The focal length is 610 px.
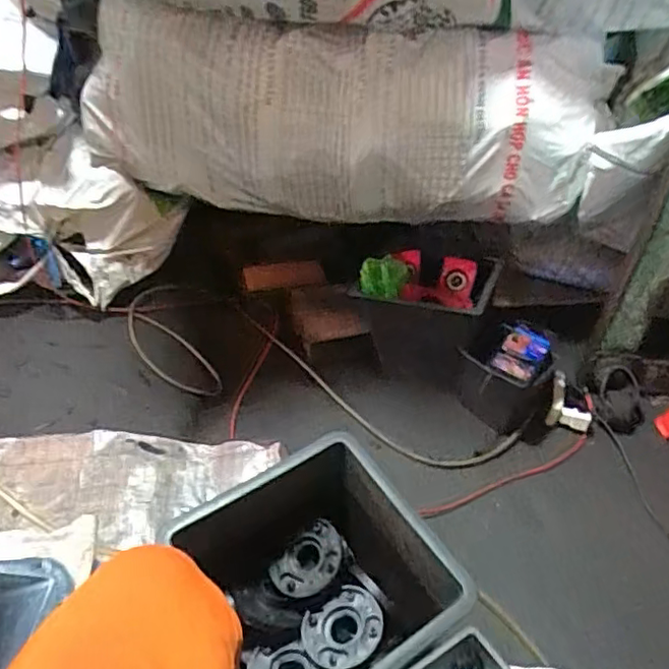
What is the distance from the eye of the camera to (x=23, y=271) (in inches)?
45.96

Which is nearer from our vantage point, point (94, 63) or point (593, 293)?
point (94, 63)

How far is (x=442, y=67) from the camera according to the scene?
971 mm

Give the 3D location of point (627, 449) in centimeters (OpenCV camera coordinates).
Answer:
(54.2, 21.3, 110.4)

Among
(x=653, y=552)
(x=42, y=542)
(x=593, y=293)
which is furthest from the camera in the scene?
(x=593, y=293)

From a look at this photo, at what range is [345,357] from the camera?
120.8 centimetres

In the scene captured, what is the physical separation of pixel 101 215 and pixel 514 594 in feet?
3.205

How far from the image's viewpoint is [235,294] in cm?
133.0

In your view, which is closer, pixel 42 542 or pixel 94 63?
pixel 42 542

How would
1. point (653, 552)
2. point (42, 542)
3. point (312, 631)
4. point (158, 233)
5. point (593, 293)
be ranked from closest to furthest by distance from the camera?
point (42, 542), point (312, 631), point (653, 552), point (158, 233), point (593, 293)

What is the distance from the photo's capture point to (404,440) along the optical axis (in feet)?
3.640

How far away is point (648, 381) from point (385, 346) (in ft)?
1.636

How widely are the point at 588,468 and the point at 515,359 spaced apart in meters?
0.229

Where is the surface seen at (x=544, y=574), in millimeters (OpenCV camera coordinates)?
(333, 381, 956)

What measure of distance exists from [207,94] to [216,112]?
0.032 m

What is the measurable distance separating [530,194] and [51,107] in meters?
0.830

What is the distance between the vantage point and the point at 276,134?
3.403 feet

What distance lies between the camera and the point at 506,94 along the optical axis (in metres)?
0.957

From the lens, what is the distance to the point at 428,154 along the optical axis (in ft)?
3.308

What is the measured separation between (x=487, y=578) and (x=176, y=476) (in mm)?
522

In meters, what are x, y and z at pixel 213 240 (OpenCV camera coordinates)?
(-0.259, -0.202, 1.302)

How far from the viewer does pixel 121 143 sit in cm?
109.4

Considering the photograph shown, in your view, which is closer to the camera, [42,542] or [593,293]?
[42,542]
